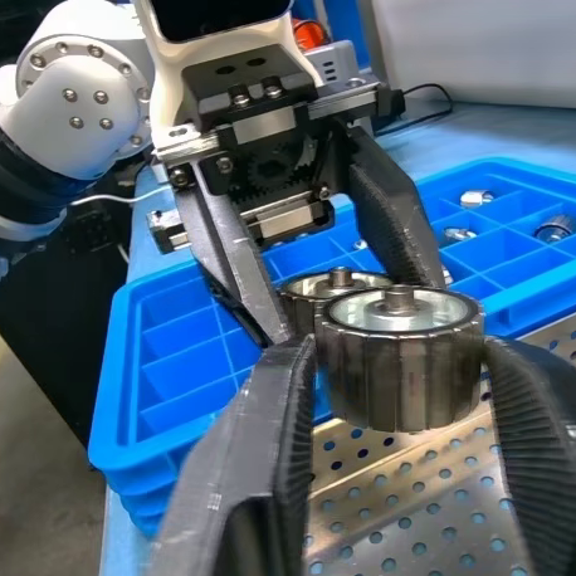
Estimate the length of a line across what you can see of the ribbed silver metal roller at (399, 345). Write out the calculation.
Physical size ≈ 3.0 cm
Endpoints: (399, 286), (399, 430)
Apparent size = 430 - 286 = 144 px
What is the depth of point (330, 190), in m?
0.168
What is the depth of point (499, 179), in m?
0.451
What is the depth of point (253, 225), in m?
0.162
